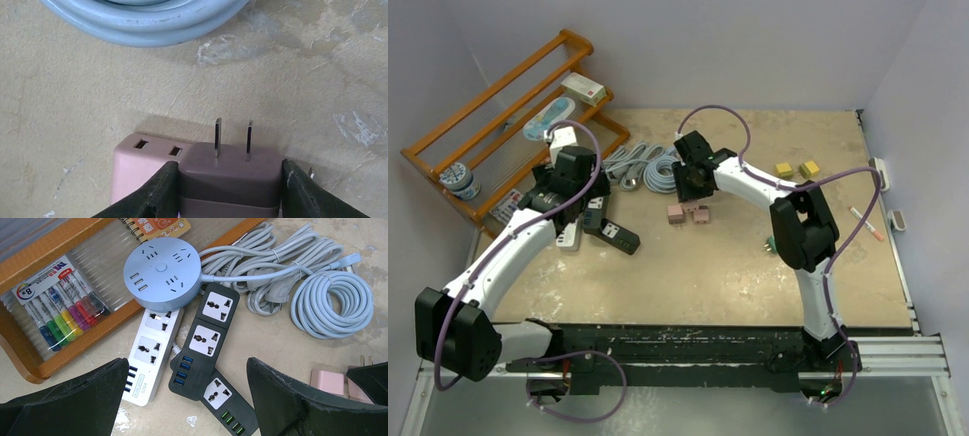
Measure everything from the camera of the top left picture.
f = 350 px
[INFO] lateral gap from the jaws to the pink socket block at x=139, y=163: Left by 1.7 inches.
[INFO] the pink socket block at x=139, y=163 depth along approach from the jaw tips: 0.4 inches.
